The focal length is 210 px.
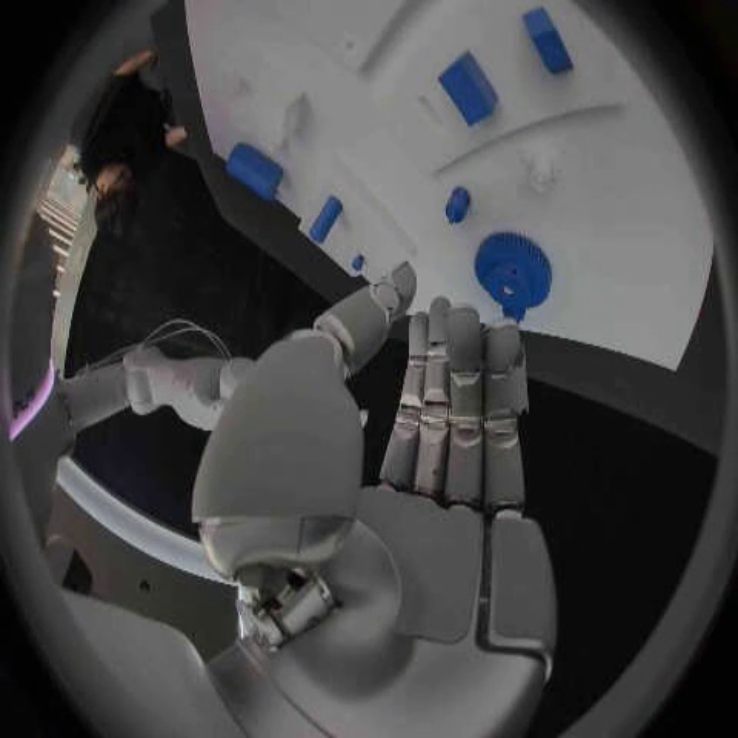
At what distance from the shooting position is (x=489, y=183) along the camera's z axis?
96 mm

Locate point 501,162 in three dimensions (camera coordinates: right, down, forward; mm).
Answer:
(70, -90, 79)

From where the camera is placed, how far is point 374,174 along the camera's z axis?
140 millimetres

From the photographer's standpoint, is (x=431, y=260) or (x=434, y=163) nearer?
(x=434, y=163)

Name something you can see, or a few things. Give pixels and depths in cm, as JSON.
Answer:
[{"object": "blue gear", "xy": [512, 272], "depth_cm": 12.4}]

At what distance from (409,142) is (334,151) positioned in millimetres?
74

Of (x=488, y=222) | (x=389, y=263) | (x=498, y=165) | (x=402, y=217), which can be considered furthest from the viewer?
(x=389, y=263)

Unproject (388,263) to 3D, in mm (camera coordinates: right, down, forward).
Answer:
(18, -100, 235)

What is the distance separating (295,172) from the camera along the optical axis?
0.586 ft

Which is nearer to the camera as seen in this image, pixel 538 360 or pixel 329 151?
pixel 329 151

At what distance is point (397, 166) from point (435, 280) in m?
0.128

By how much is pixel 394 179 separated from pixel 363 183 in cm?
3.3

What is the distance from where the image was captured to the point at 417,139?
0.302 feet

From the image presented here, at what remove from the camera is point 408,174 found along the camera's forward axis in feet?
0.409

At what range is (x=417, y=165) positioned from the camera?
109 millimetres

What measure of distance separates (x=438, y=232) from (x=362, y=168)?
7.8 cm

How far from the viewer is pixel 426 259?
0.676 feet

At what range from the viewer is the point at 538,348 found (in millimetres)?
217
